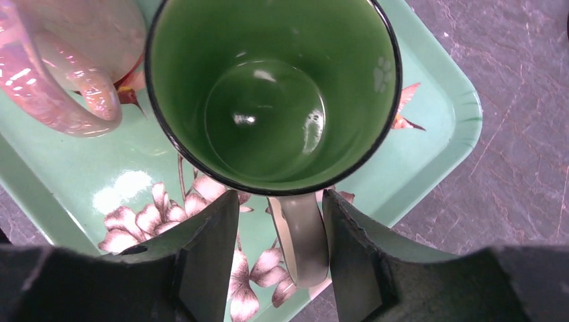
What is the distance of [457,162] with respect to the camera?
218 millimetres

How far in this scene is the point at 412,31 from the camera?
0.23 m

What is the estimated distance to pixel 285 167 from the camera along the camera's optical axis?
18.5 cm

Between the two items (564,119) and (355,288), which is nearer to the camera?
(355,288)

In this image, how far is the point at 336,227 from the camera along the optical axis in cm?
11.1

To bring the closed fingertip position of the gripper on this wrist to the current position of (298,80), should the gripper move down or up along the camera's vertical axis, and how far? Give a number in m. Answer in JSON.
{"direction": "up", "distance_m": 0.067}

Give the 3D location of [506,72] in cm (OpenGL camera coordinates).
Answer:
(19.6, 7.9, -25.1)

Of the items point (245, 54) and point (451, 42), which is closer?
point (245, 54)

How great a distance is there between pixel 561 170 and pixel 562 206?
0.104ft

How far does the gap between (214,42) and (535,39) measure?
0.29 m

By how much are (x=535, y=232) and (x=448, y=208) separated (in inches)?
3.17

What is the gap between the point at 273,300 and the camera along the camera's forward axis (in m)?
0.21

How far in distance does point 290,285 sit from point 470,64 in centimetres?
23.8

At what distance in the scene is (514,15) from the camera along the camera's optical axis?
0.841 feet

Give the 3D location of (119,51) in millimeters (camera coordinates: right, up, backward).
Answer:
(-116, 78, -205)

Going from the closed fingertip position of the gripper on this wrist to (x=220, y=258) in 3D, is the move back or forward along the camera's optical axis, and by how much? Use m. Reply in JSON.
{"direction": "back", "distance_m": 0.045}

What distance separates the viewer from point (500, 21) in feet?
0.83

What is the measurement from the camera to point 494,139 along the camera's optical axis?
0.24 metres

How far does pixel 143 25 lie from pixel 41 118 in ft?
0.40

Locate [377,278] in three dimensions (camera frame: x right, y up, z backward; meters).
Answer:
(0.021, -0.026, -0.064)

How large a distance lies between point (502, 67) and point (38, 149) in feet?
1.24

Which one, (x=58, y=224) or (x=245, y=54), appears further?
(x=58, y=224)

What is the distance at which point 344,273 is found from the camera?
0.10 meters

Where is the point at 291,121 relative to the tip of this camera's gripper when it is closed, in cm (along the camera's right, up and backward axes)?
(0.7, 4.3, -3.7)

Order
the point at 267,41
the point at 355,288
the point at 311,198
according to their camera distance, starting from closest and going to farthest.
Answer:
1. the point at 355,288
2. the point at 311,198
3. the point at 267,41

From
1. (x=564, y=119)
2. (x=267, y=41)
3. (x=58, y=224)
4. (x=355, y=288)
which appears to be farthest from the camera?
(x=564, y=119)

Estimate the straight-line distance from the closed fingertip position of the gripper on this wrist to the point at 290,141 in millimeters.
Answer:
49
